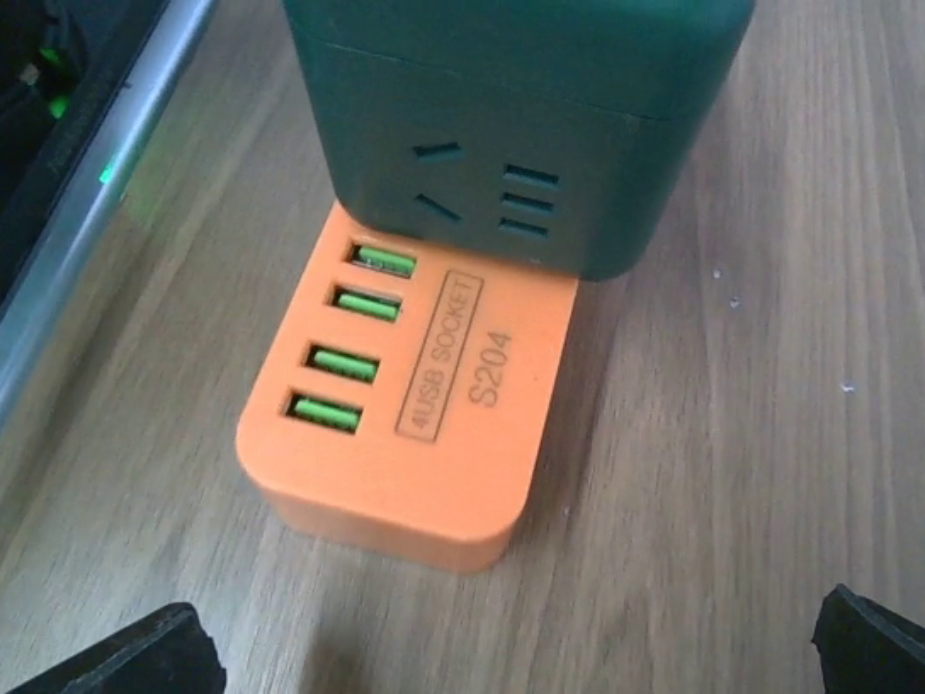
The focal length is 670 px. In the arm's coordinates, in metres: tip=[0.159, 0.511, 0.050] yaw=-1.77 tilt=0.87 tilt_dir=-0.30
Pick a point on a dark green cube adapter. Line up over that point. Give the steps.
Dark green cube adapter: at (505, 128)
Spot straight below the gripper: (496, 653)
Gap right in the picture ≈ -0.004 m
Gap up in the picture ≈ 0.062 m
Picture right, in the arm's axes = (cos(yaw), sin(yaw)) = (cos(-1.77), sin(-1.77)) = (-0.198, -0.980)
Picture up, in the arm's axes = (-sin(yaw), cos(yaw)) = (0.980, -0.198)
Move = gap right * picture right + gap up * picture up = -0.004 * (-0.198, -0.980) + 0.062 * (0.980, -0.198) = (0.062, -0.008) m
Target = tip + move = (0.159, 0.511) + (0.062, -0.008) = (0.221, 0.503) m
Distance to move = sqrt(0.062^2 + (-0.008)^2) = 0.063 m
Lined up before moving (within 0.02 m)? 0.063 >= 0.02, so no
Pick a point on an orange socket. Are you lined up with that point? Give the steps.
Orange socket: at (388, 434)
Spot straight below the gripper: (496, 653)
Gap right in the picture ≈ -0.021 m
Gap up in the picture ≈ 0.032 m
Picture right, in the arm's axes = (cos(yaw), sin(yaw)) = (cos(-1.77), sin(-1.77)) = (-0.198, -0.980)
Picture up, in the arm's axes = (-sin(yaw), cos(yaw)) = (0.980, -0.198)
Move = gap right * picture right + gap up * picture up = -0.021 * (-0.198, -0.980) + 0.032 * (0.980, -0.198) = (0.036, 0.014) m
Target = tip + move = (0.159, 0.511) + (0.036, 0.014) = (0.195, 0.525) m
Distance to move = sqrt(0.036^2 + 0.014^2) = 0.039 m
Lined up (within 0.02 m)? 0.039 >= 0.02, so no
